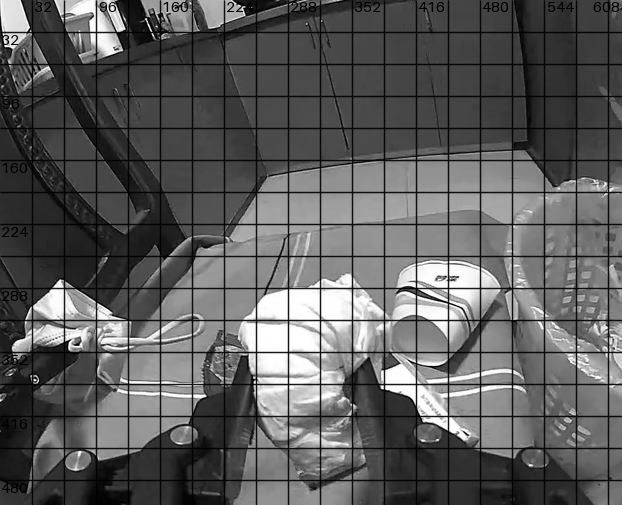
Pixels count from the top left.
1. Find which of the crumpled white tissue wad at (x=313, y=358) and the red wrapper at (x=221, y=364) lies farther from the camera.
the red wrapper
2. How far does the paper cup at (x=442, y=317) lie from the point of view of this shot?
~9.4 inches
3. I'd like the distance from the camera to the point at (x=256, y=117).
~62.2 inches
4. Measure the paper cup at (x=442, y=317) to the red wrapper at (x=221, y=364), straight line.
~7.0 inches
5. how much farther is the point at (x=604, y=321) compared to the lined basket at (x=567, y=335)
~5.4 inches
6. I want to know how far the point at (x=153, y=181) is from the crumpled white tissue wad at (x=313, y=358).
~17.0 inches
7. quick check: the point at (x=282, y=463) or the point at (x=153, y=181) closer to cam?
the point at (x=282, y=463)
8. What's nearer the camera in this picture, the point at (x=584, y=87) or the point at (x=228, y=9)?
the point at (x=584, y=87)
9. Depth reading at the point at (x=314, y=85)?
~56.8 inches
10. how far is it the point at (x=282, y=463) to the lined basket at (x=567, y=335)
~8.5 inches
